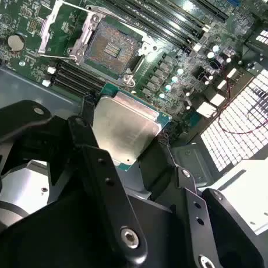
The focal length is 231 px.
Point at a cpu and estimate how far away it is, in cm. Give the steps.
Pixel: (124, 125)
Opposite edges: (94, 112), (150, 143)
Apparent span = √((150 − 94)² + (143 − 112)²) = 64 px
Real span ≈ 4.3 cm
Distance from the camera = focal length × real span / apparent span = 231 × 4.3 / 64 = 15.5 cm
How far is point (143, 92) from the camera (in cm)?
32.5
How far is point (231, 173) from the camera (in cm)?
23.8
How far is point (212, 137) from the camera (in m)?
0.303
